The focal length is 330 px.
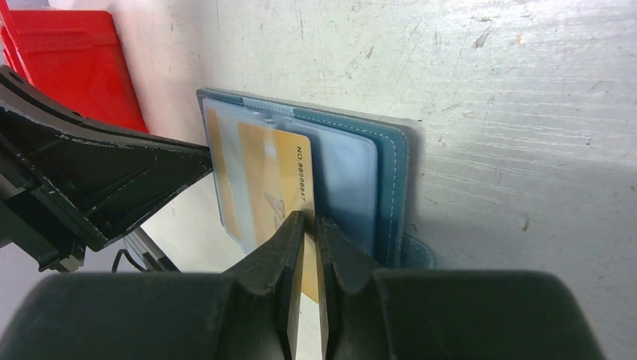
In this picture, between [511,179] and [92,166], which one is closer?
[511,179]

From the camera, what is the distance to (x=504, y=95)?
85 mm

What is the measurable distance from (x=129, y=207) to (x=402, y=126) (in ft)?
0.552

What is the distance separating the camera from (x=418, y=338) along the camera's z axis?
1.18 inches

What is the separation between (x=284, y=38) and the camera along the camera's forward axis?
0.140m

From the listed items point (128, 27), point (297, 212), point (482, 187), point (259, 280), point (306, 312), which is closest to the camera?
point (259, 280)

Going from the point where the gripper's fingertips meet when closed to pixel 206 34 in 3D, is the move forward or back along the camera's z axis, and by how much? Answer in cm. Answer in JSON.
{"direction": "forward", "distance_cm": 3.8}

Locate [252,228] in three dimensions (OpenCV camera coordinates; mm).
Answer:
(-40, 31, 203)

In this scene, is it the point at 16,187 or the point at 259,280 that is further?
the point at 16,187

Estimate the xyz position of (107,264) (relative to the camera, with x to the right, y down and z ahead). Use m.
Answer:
(-0.464, 0.190, 0.719)

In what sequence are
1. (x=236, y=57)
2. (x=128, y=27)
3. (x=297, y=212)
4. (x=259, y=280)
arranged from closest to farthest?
(x=259, y=280)
(x=297, y=212)
(x=236, y=57)
(x=128, y=27)

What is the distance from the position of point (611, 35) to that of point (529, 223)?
0.048 meters

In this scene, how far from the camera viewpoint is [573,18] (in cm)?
7.0

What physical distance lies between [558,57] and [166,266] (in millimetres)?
565

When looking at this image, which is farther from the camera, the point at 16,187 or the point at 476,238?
the point at 16,187

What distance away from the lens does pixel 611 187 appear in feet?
0.244

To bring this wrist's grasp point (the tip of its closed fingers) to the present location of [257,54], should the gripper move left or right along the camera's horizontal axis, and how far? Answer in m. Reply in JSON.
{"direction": "left", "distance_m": 0.025}

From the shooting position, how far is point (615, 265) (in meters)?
0.079

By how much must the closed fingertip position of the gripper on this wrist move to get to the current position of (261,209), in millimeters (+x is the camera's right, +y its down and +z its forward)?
(-28, -1, 35)

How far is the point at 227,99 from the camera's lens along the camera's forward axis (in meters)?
0.189

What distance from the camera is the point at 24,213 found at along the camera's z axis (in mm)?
155

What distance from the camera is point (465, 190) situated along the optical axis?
0.101 meters

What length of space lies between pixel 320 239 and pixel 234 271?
0.149 feet

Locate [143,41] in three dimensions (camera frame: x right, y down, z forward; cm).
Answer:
(-14.2, -11.4, 26.6)

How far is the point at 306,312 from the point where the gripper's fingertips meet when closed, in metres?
0.085

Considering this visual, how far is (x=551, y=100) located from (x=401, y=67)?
43 millimetres

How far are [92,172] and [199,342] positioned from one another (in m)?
0.185
